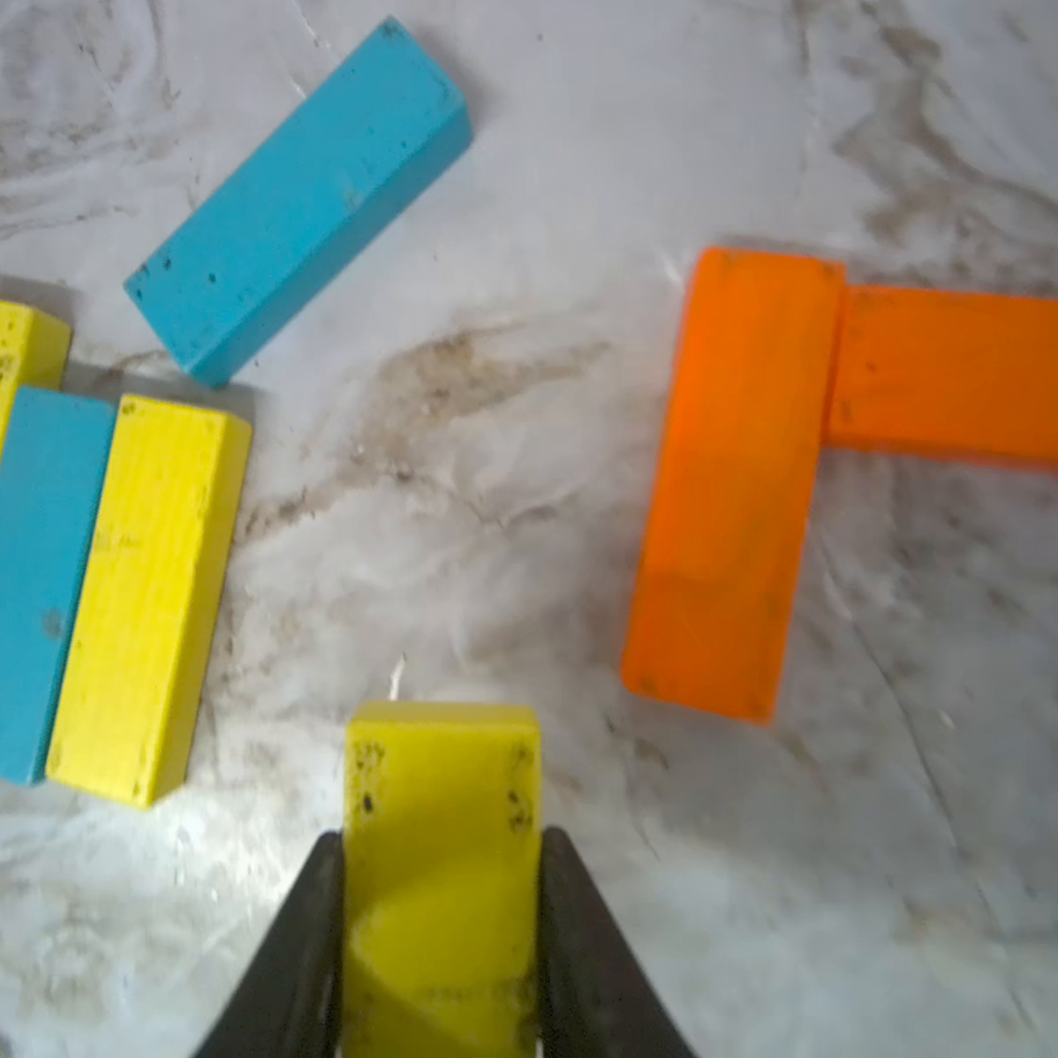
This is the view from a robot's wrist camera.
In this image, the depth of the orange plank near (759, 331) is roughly 4.8 in.
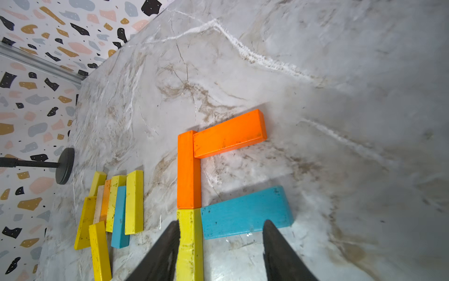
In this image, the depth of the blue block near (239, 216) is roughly 5.7 in.
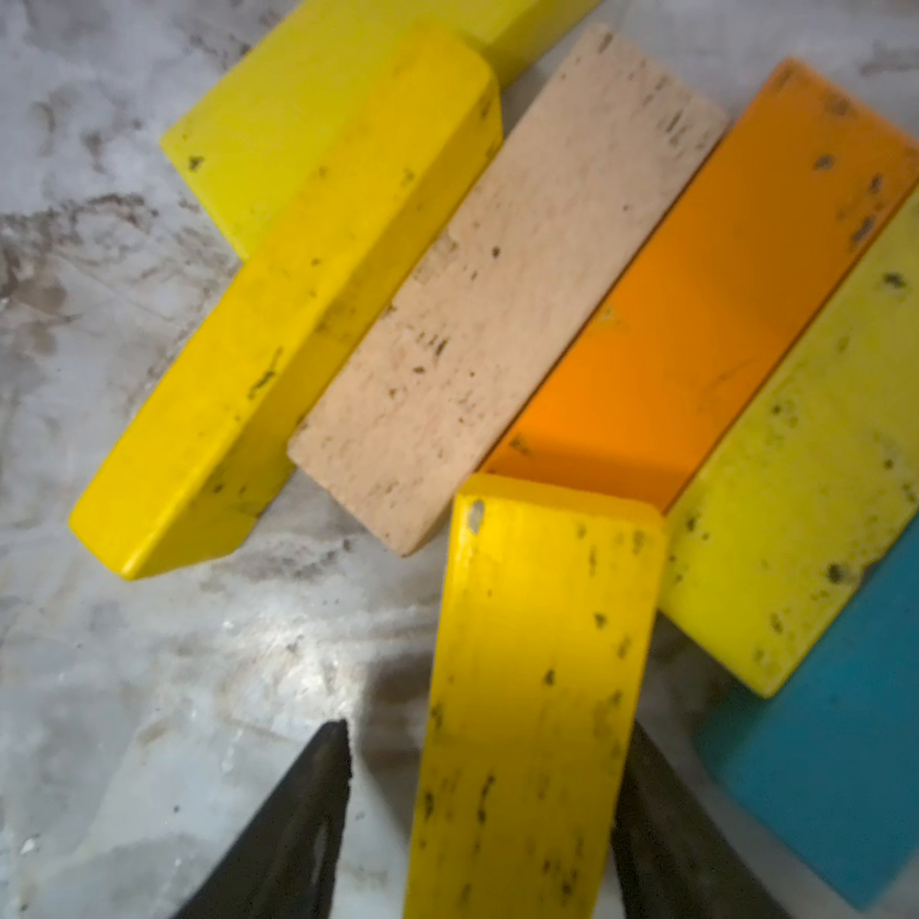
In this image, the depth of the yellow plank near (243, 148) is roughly 3.6 in.
